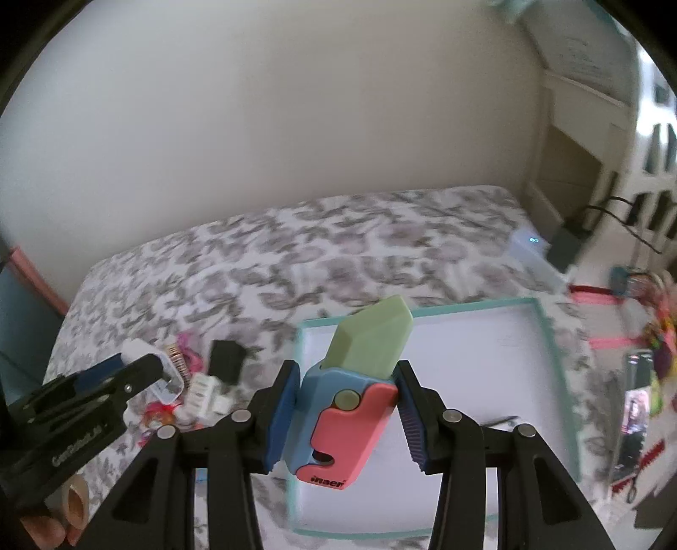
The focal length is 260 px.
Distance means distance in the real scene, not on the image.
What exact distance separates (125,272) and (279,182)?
0.47 meters

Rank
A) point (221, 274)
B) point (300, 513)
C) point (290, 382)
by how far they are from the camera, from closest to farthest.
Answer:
point (290, 382)
point (300, 513)
point (221, 274)

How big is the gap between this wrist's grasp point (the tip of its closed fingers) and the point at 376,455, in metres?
0.15

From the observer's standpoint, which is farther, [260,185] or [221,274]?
[260,185]

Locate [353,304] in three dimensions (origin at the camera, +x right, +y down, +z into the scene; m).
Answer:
(0.013, 0.008, 0.327)

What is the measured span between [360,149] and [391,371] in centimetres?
44.8

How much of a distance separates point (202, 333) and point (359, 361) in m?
0.32

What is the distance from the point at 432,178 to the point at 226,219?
439 millimetres

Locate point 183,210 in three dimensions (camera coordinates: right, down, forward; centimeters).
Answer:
(-38.4, -21.1, 51.4)

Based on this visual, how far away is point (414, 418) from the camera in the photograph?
8.1cm

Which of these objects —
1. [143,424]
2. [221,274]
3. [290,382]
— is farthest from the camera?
[221,274]

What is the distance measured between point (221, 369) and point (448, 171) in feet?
1.71

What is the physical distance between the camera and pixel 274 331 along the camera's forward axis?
32.2 cm

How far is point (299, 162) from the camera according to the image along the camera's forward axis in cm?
45.1

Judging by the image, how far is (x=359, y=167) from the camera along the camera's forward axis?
0.46 m

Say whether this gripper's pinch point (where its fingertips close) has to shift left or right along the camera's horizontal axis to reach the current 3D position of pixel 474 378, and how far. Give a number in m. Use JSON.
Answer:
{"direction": "right", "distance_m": 0.138}

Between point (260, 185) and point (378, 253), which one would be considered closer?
point (378, 253)

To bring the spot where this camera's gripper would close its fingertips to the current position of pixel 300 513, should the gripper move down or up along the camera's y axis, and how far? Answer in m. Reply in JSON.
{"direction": "down", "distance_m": 0.173}

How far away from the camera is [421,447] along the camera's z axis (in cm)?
6.9

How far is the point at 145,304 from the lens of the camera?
1.334ft

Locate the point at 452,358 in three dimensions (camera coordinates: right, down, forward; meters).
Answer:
(0.120, 0.065, 0.261)

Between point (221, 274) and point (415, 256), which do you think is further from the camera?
point (221, 274)

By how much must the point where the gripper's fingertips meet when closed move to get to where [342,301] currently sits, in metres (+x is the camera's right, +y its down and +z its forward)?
(-0.002, -0.032, 0.202)

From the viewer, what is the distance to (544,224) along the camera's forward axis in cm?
40.5

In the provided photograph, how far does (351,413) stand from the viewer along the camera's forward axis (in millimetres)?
98

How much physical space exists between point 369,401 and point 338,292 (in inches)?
9.80

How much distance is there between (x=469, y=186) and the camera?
17.18 inches
